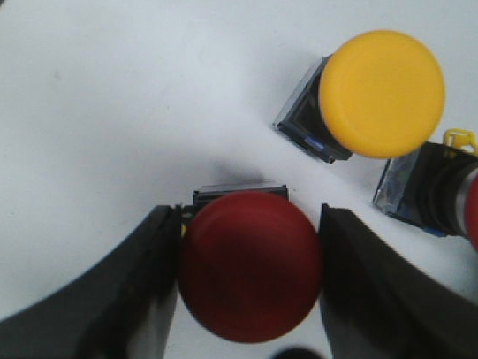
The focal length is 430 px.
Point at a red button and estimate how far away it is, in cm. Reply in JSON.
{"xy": [249, 276], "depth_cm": 10.8}
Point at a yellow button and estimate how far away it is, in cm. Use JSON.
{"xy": [381, 83], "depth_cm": 12.7}
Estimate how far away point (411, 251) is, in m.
0.209
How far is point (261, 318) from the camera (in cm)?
10.7
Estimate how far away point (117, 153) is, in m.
0.192
